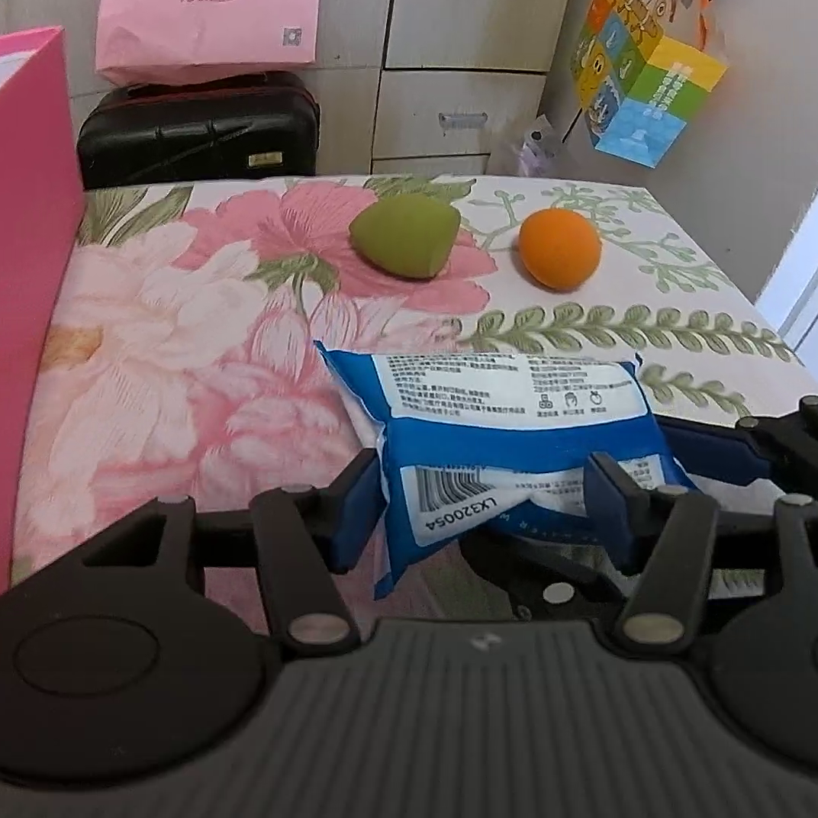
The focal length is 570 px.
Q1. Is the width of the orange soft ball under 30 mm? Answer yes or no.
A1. no

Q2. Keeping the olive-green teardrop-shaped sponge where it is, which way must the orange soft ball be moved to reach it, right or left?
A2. left

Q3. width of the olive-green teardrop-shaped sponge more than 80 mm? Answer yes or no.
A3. no

